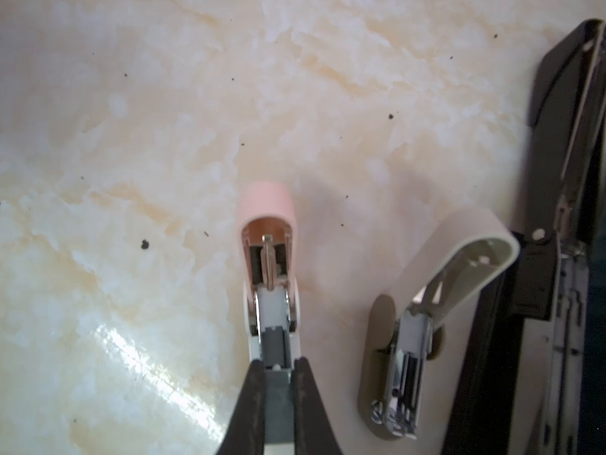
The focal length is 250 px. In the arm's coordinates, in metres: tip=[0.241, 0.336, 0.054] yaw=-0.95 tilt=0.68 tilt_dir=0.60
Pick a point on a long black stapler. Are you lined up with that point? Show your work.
Long black stapler: pixel (569, 157)
Where the gripper would land if lowered straight down: (273, 373)
Offset right in the image ~ 0.165 m
Offset up in the image ~ 0.095 m
Image right, in the arm's axes = (cos(yaw), sin(yaw)) = (cos(-0.95), sin(-0.95)) = (0.582, -0.813)
Image up, in the arm's axes = (-sin(yaw), cos(yaw)) = (0.813, 0.582)
Move = offset right * image right + offset up * image up = 0.165 * (0.582, -0.813) + 0.095 * (0.813, 0.582) = (0.173, -0.079) m
Goal = tip + move = (0.241, 0.336) + (0.173, -0.079) = (0.414, 0.257) m
Length of the move = sqrt(0.173**2 + (-0.079)**2) = 0.190 m
Lined up (within 0.02 m)? 0.190 >= 0.02, so no
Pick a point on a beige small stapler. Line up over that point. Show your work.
Beige small stapler: pixel (466, 243)
Where the gripper would land if lowered straight down: (273, 373)
Offset right in the image ~ 0.069 m
Offset up in the image ~ 0.043 m
Image right, in the arm's axes = (cos(yaw), sin(yaw)) = (cos(-0.95), sin(-0.95)) = (0.582, -0.813)
Image up, in the arm's axes = (-sin(yaw), cos(yaw)) = (0.813, 0.582)
Move = offset right * image right + offset up * image up = 0.069 * (0.582, -0.813) + 0.043 * (0.813, 0.582) = (0.075, -0.031) m
Goal = tip + move = (0.241, 0.336) + (0.075, -0.031) = (0.316, 0.305) m
Length of the move = sqrt(0.075**2 + (-0.031)**2) = 0.081 m
Lined up before the move (within 0.02 m)? 0.081 >= 0.02, so no
